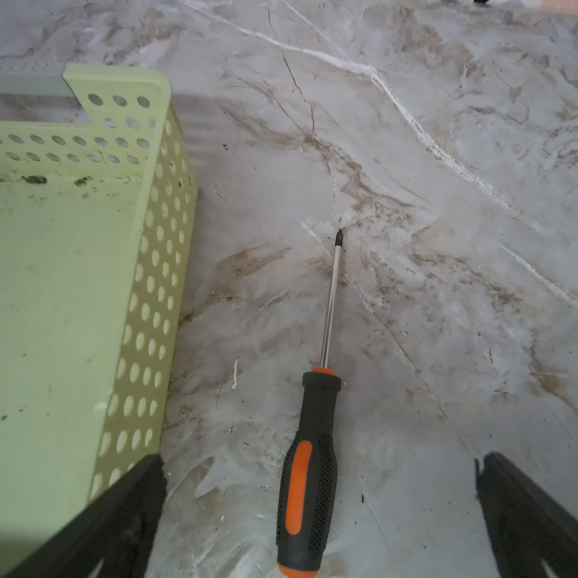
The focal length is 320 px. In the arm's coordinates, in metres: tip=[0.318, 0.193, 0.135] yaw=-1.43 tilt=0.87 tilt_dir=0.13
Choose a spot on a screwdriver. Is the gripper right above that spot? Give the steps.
Screwdriver: at (309, 468)
Going straight down, the gripper lands at: (323, 456)
Error right in the picture ~ -0.008 m
Error up in the picture ~ -0.005 m
Picture right, in the arm's axes = (cos(yaw), sin(yaw)) = (cos(-1.43), sin(-1.43)) = (0.140, -0.990)
Picture up, in the arm's axes = (-sin(yaw), cos(yaw)) = (0.990, 0.140)
Move = error right * picture right + error up * picture up = -0.008 * (0.140, -0.990) + (-0.005) * (0.990, 0.140) = (-0.006, 0.007) m
Goal = tip + move = (0.318, 0.193) + (-0.006, 0.007) = (0.312, 0.200) m
Distance to move = sqrt((-0.006)**2 + 0.007**2) = 0.009 m
Lined up (within 0.02 m)? 0.009 < 0.02, so yes
